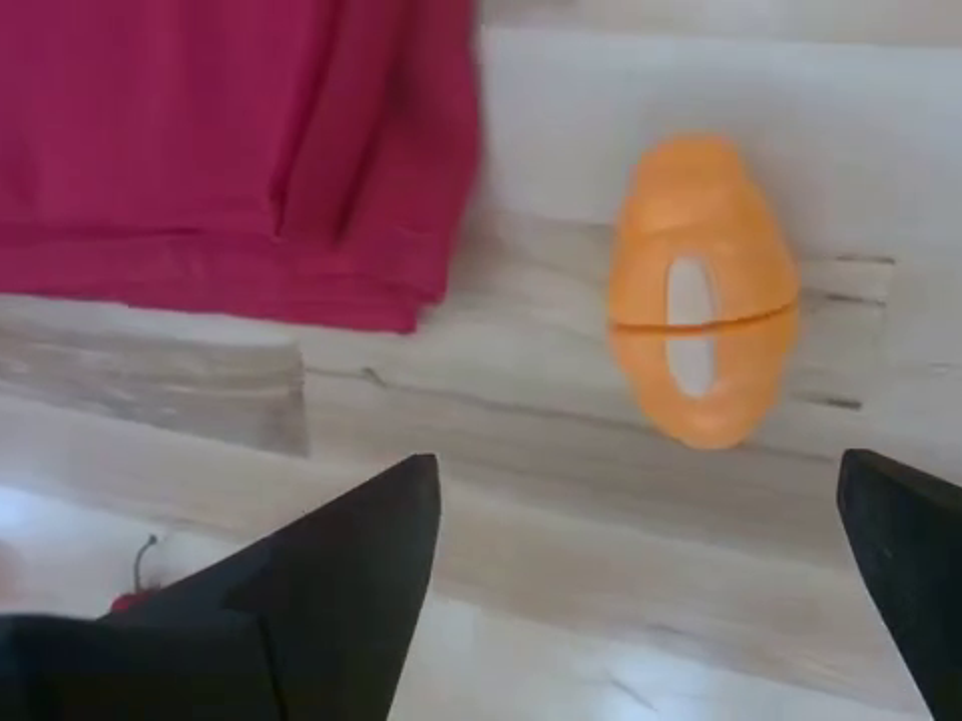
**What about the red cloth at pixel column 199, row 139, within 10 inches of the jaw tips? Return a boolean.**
true

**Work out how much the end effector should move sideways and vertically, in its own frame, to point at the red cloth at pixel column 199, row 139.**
4.5 inches to the left, 2.0 inches up

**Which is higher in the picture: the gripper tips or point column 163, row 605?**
the gripper tips

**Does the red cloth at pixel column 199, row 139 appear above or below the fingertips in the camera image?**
above

